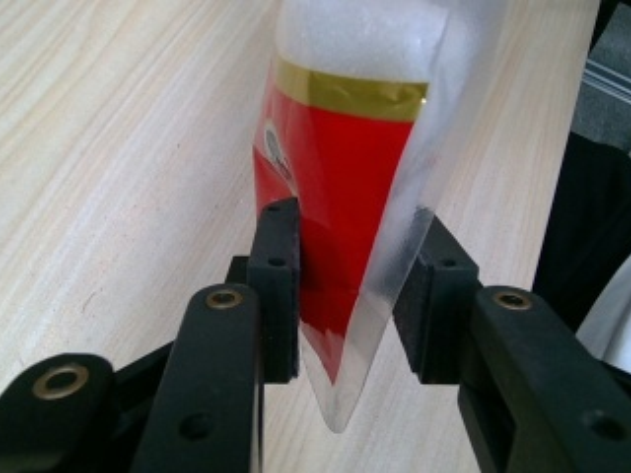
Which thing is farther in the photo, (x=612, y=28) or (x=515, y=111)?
(x=612, y=28)

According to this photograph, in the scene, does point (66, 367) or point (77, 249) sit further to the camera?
point (77, 249)

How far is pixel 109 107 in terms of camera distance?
21.1 cm

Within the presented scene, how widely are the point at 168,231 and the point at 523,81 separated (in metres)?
0.223

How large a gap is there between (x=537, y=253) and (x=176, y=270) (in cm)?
17.6

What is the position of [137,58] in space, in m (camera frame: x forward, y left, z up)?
(0.224, 0.094, 0.094)

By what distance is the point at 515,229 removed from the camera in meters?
0.220

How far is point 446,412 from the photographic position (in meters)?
0.182

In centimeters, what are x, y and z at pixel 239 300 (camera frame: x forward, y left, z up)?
(7.6, 1.3, -1.1)

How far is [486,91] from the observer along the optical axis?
0.251m

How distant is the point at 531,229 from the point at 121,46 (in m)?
0.236

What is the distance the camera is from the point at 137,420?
63 mm

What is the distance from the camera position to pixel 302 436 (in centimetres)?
17.1

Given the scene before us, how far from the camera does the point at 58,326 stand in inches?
6.80

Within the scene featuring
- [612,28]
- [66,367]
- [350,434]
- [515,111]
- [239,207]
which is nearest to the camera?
[66,367]

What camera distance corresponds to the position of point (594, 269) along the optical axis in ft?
1.038

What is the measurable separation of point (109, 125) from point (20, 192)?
5.0 centimetres
